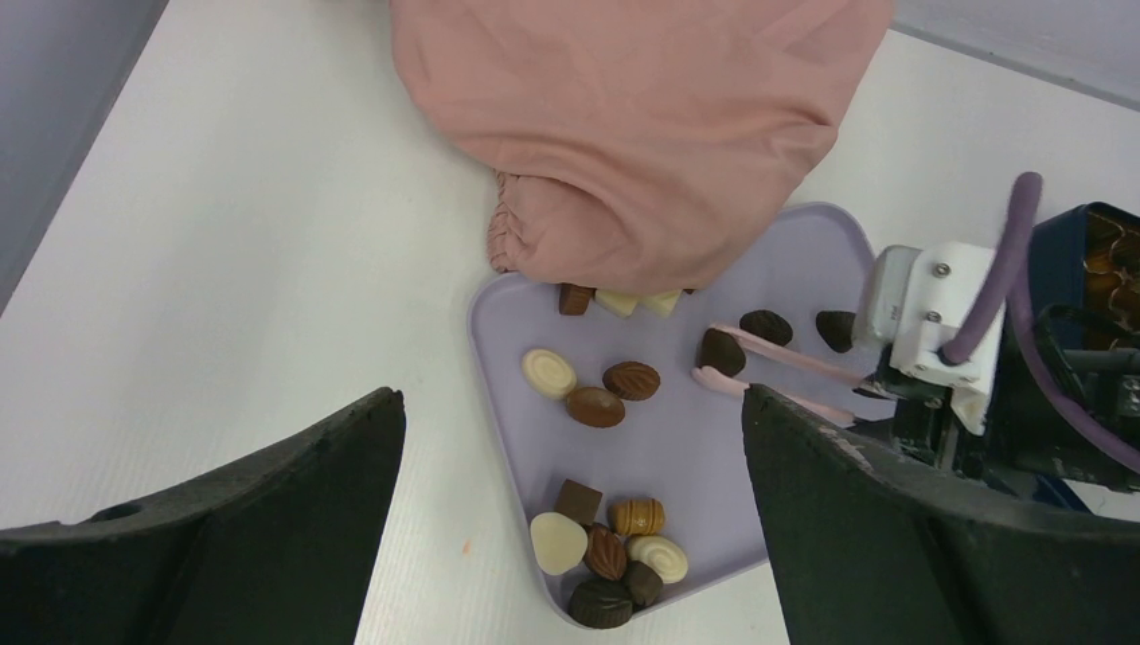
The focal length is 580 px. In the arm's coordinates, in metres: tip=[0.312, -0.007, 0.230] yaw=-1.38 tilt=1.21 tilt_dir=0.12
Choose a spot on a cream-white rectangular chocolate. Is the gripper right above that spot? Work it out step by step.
Cream-white rectangular chocolate: pixel (615, 301)
Spot straight below the gripper: (510, 466)
Offset right in the image: about 0.064 m
Offset up in the image: about 0.104 m
Image right, in the arm's axes = (cos(yaw), sin(yaw)) = (cos(-1.38), sin(-1.38)) = (0.190, -0.982)
Image up, in the arm's axes = (-sin(yaw), cos(yaw)) = (0.982, 0.190)
Move = offset right * image right + offset up * image up = 0.064 * (0.190, -0.982) + 0.104 * (0.982, 0.190) = (0.114, -0.043) m
Target = tip + move = (0.312, -0.007) + (0.114, -0.043) = (0.426, -0.050) m
Length of the move = sqrt(0.114^2 + (-0.043)^2) = 0.122 m
Lined up (within 0.02 m)? 0.122 >= 0.02, so no
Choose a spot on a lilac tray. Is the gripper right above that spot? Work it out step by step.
Lilac tray: pixel (667, 457)
Spot straight below the gripper: (510, 466)
Offset right in the image: about 0.100 m
Offset up in the image: about 0.006 m
Image right, in the arm's axes = (cos(yaw), sin(yaw)) = (cos(-1.38), sin(-1.38)) = (0.190, -0.982)
Image up, in the arm's axes = (-sin(yaw), cos(yaw)) = (0.982, 0.190)
Move = offset right * image right + offset up * image up = 0.100 * (0.190, -0.982) + 0.006 * (0.982, 0.190) = (0.025, -0.097) m
Target = tip + move = (0.312, -0.007) + (0.025, -0.097) = (0.337, -0.104) m
Length of the move = sqrt(0.025^2 + (-0.097)^2) = 0.100 m
Lined up (within 0.02 m)? 0.100 >= 0.02, so no
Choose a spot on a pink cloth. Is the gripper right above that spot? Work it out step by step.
Pink cloth: pixel (647, 110)
Spot straight below the gripper: (510, 466)
Offset right in the image: about 0.084 m
Offset up in the image: about 0.233 m
Image right, in the arm's axes = (cos(yaw), sin(yaw)) = (cos(-1.38), sin(-1.38)) = (0.190, -0.982)
Image up, in the arm's axes = (-sin(yaw), cos(yaw)) = (0.982, 0.190)
Move = offset right * image right + offset up * image up = 0.084 * (0.190, -0.982) + 0.233 * (0.982, 0.190) = (0.245, -0.038) m
Target = tip + move = (0.312, -0.007) + (0.245, -0.038) = (0.557, -0.045) m
Length of the move = sqrt(0.245^2 + (-0.038)^2) = 0.248 m
Lined up (within 0.02 m)? 0.248 >= 0.02, so no
